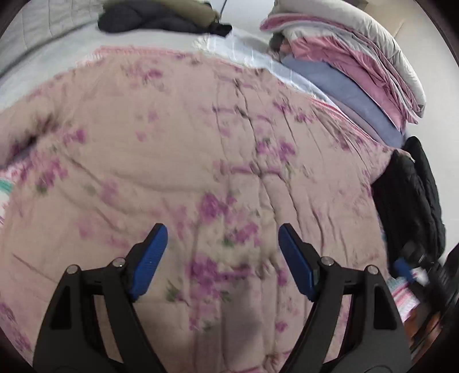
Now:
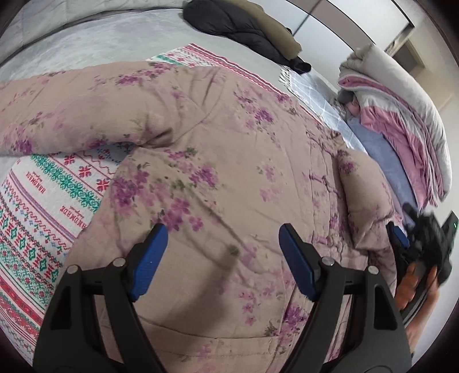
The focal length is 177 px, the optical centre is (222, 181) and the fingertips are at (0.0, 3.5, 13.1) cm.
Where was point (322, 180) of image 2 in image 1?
[234, 109]
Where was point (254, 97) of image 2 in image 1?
[146, 64]
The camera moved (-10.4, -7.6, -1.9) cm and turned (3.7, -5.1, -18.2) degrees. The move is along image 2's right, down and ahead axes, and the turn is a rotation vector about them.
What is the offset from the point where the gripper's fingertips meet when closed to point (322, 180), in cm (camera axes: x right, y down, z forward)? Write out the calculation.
In image 1: (234, 109)
Lens distortion: too large to triangulate
Estimated depth ≈ 27.9 cm
Right of the camera ≈ 17.9 cm
Down from the camera ≈ -0.1 cm
Offset = (right, down, depth) - fingertips = (17.9, -0.1, 27.9) - (0.0, 3.5, 13.1) = (17.9, -3.6, 14.8) cm
Would closing now pinch that exact spot? no
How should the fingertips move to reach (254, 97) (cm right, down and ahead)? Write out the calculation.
In image 1: (146, 64)
Lens distortion: too large to triangulate
Estimated depth ≈ 29.0 cm
Right of the camera ≈ 5.7 cm
Down from the camera ≈ -15.0 cm
Offset = (right, down, depth) - fingertips = (5.7, -15.0, 29.0) - (0.0, 3.5, 13.1) = (5.7, -18.5, 15.9) cm
Would closing now pinch that exact spot? no
